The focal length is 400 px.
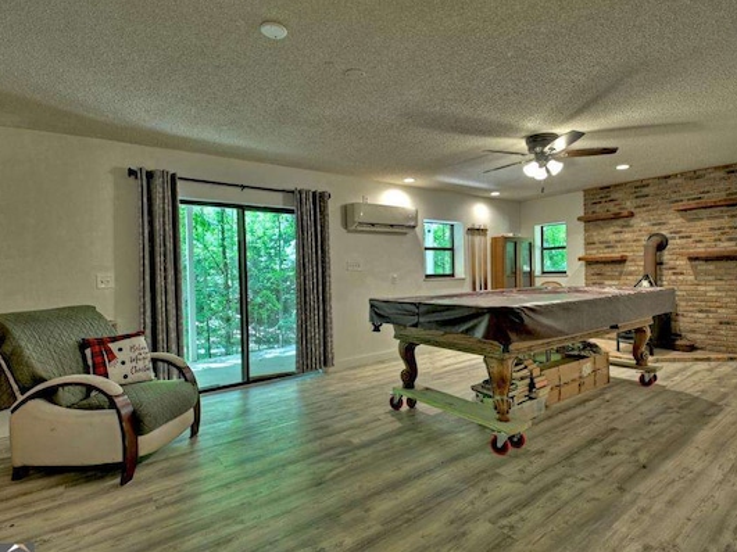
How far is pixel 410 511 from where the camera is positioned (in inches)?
81.0

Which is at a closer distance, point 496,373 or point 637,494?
point 637,494

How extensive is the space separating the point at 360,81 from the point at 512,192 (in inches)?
178

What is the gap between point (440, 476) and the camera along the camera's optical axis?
94.2 inches

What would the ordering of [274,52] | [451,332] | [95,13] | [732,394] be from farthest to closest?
[732,394]
[451,332]
[274,52]
[95,13]

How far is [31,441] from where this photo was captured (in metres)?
2.51

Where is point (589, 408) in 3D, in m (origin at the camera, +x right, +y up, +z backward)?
(1.92, -1.15, -3.39)

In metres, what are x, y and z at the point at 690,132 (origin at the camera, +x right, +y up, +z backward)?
(3.02, 1.34, -3.61)

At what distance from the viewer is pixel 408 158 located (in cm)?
448

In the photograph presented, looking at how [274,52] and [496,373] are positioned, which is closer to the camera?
[274,52]

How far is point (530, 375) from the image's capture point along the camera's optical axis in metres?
3.26

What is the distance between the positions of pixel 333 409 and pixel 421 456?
119cm

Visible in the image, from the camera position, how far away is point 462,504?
210 centimetres

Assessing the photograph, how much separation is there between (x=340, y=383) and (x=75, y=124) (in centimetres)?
336

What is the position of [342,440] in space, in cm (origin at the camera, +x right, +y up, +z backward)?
(-19, -121, -297)

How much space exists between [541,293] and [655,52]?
2.38 m

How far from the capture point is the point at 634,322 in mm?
3814

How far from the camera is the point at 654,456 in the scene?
98.0 inches

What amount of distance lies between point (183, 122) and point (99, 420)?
2296 millimetres

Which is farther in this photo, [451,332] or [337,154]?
[337,154]

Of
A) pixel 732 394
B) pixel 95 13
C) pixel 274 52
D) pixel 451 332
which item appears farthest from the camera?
pixel 732 394

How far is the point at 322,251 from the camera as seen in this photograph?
4.91 metres

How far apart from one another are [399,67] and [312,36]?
0.57 metres
